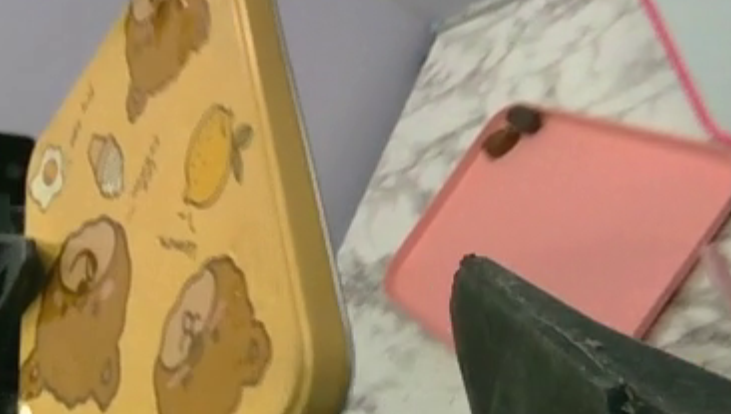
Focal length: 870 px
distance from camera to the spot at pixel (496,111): 34.8 inches
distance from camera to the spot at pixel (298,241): 8.5 inches
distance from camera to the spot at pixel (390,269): 33.5 inches
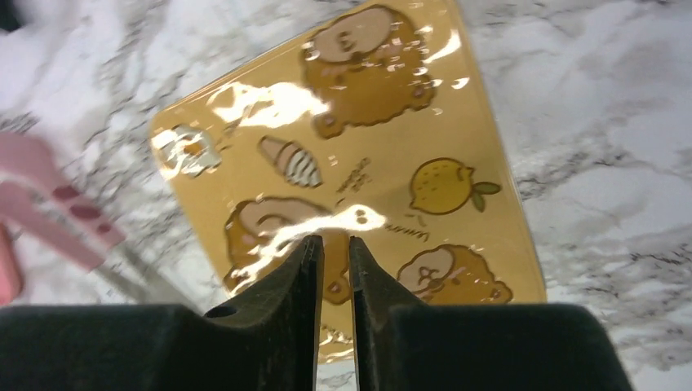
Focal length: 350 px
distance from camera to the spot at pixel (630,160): 8.0 inches
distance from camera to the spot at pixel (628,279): 8.8 inches
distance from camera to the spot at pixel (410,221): 7.2 inches
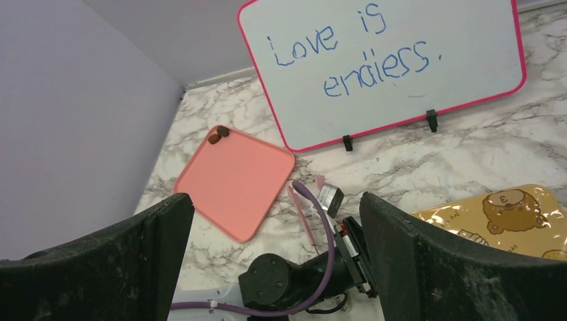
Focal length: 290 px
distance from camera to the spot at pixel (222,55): 33.5 inches
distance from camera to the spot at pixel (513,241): 13.4 inches
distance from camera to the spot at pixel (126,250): 3.5 inches
